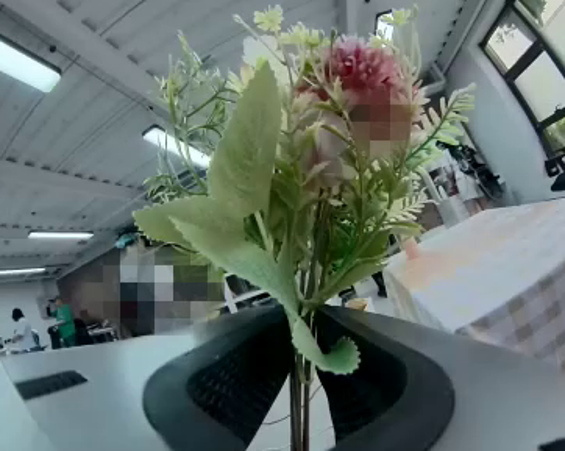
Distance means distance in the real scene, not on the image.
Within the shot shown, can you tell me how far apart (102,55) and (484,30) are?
444.3 centimetres

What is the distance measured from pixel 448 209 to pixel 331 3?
10.215 ft

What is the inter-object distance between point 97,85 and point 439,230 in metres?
4.79

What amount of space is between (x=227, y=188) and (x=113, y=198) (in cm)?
450.9

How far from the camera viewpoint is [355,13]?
1.60 meters

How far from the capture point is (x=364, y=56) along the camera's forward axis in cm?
9.0

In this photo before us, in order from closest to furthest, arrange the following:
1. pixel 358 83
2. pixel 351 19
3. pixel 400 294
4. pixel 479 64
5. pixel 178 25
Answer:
1. pixel 358 83
2. pixel 400 294
3. pixel 178 25
4. pixel 351 19
5. pixel 479 64

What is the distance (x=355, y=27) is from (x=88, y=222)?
17.431 feet

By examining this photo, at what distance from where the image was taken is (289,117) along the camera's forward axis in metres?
0.10

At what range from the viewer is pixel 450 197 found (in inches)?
114.84

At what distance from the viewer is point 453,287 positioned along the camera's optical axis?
0.47m

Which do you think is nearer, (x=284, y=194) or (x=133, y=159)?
(x=284, y=194)

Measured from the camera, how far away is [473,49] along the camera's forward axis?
2241mm

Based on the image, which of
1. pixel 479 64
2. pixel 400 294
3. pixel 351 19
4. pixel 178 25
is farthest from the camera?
pixel 479 64

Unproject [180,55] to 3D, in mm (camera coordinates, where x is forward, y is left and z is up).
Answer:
(1722, 955, 1484)

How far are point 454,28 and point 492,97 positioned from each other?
1169mm

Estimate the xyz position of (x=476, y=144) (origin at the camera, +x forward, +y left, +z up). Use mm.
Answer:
(3175, -3392, 1344)

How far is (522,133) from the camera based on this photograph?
2.17m

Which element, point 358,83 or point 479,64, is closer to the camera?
point 358,83

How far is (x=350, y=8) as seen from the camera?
1.53 meters

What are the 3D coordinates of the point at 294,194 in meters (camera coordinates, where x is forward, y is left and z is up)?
(0.107, -0.005, 0.014)

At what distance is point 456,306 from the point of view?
39.5cm

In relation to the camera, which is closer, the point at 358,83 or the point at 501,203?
the point at 358,83
